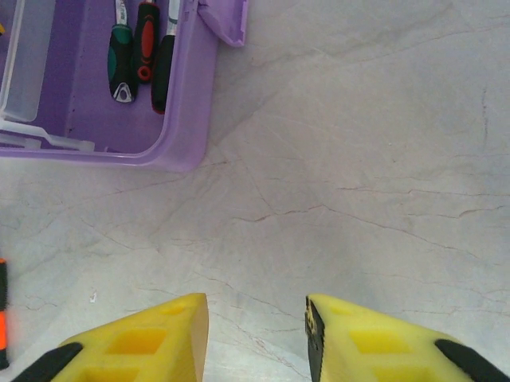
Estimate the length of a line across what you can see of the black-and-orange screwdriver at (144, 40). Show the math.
Physical span ≈ 1.9 cm
Edges: (134, 40), (157, 42)
Span in the image = √((157 − 134)² + (42 − 40)²) = 23 px
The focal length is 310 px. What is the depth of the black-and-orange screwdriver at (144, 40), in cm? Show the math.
Distance = focal length × physical span / span in the image = 310 × 1.9 / 23 = 25.6 cm
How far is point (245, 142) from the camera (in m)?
0.25
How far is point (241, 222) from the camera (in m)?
0.24
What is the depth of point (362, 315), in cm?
7.4
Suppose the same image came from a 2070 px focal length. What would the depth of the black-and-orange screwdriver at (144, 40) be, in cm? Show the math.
Distance = focal length × physical span / span in the image = 2070 × 1.9 / 23 = 171.0 cm
